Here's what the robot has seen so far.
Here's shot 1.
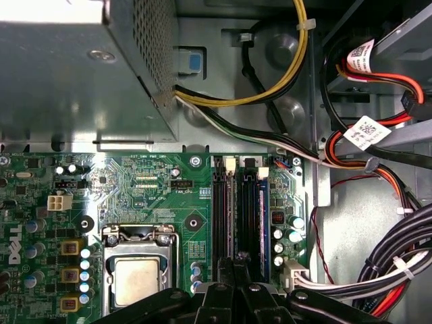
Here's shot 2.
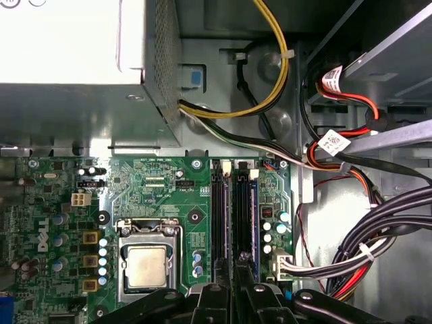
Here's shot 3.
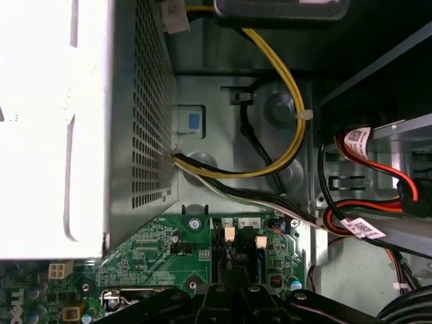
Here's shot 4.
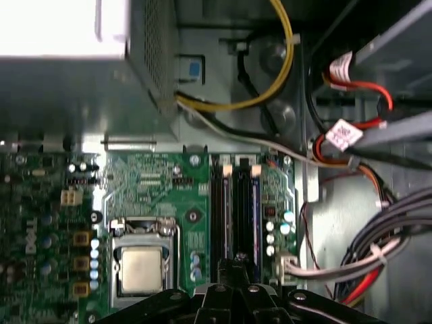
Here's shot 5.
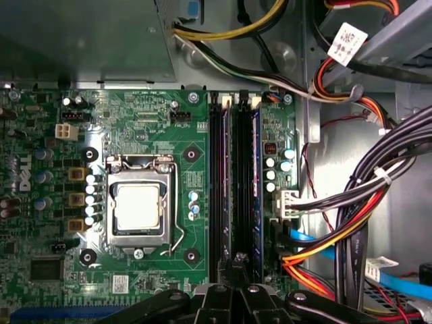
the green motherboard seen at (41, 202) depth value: 18.5 cm
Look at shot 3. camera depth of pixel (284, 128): 21.2 cm
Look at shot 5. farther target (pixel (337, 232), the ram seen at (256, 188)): The ram seen at (256, 188)
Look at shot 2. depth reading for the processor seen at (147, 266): 20.9 cm
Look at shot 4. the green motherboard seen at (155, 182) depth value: 20.7 cm
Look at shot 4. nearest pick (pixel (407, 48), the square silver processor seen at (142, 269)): Pixel (407, 48)
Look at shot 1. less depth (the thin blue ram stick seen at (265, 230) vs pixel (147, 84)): Pixel (147, 84)
